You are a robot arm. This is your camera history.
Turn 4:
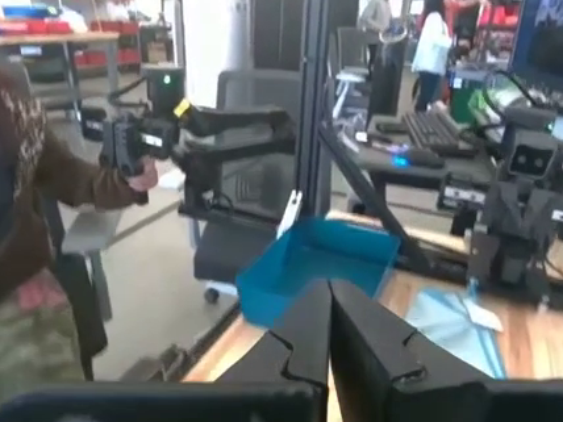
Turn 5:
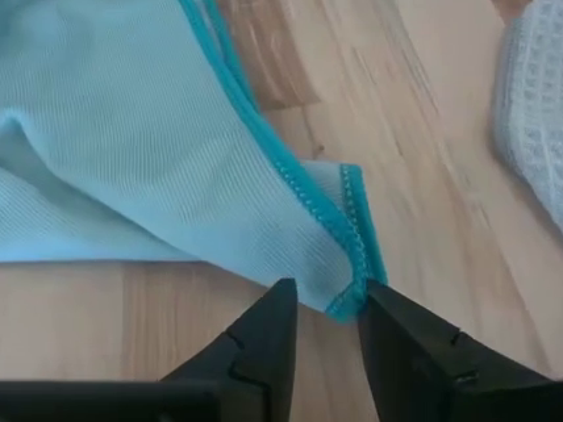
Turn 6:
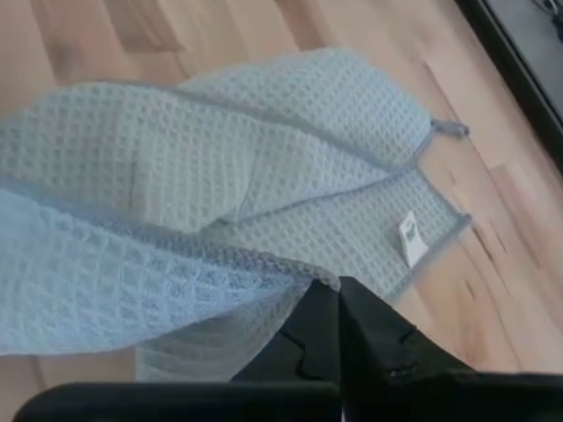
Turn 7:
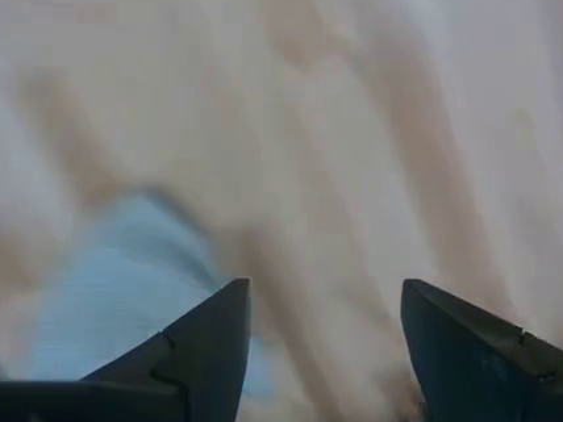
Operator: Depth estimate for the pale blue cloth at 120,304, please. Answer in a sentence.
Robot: It's roughly 0.33m from the lens.
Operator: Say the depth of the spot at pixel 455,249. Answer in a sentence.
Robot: I'd estimate 0.30m.
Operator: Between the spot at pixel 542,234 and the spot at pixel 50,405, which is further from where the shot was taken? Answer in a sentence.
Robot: The spot at pixel 542,234 sits farther back.
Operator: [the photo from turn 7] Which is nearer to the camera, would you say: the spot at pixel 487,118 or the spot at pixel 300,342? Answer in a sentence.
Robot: The spot at pixel 487,118 is nearer.
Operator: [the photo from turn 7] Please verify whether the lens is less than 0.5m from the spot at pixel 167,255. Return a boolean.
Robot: true
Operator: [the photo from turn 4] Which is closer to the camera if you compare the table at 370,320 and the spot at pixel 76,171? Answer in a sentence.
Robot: It looks like the table at 370,320 is nearer.
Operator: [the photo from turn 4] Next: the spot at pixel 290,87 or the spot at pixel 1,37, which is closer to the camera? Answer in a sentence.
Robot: The spot at pixel 290,87 is nearer the lens.
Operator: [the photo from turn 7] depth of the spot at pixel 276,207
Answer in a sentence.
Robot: The depth is 0.30m.
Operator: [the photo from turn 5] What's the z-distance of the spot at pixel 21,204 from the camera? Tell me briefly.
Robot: Close to 0.16m.
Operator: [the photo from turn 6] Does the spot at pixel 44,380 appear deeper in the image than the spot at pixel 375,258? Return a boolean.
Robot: false
